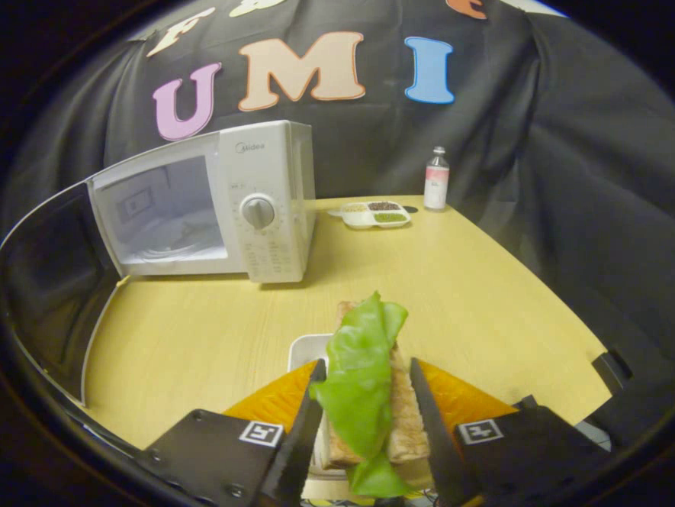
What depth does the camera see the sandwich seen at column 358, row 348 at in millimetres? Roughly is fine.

121mm

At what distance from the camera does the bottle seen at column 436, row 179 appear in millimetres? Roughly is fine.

561mm

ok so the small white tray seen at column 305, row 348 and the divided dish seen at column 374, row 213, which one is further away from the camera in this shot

the divided dish

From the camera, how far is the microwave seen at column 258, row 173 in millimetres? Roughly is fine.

275mm

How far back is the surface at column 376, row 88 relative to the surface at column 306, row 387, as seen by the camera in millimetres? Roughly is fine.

436mm

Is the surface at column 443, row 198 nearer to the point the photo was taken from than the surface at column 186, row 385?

nope

